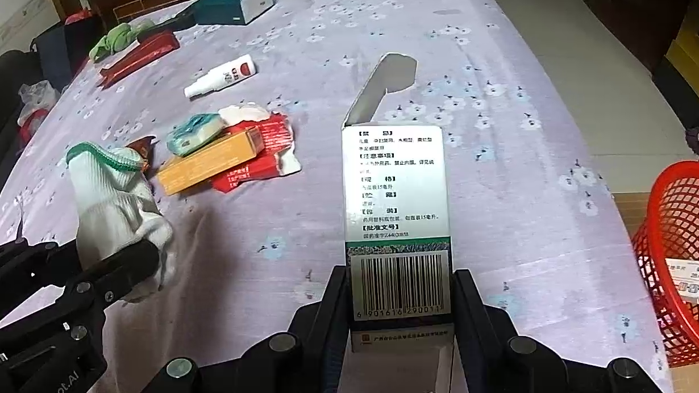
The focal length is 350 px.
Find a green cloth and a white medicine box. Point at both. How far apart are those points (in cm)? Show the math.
Green cloth: at (115, 39), depth ≈ 52.1 cm
White medicine box: at (396, 204), depth ≈ 11.3 cm
Difference in the image plane ≈ 69.8 cm
Depth difference = 52.1 - 11.3 = 40.8 cm
Total distance = sqrt(difference in the image plane^2 + depth difference^2) = sqrt(69.8^2 + 40.8^2) = 80.8 cm
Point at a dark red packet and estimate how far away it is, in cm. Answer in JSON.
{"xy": [141, 53], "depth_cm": 48.1}
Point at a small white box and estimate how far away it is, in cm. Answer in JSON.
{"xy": [686, 277], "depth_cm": 27.7}
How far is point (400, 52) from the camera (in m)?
0.433
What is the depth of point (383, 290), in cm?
10.7
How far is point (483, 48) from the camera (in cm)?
43.5
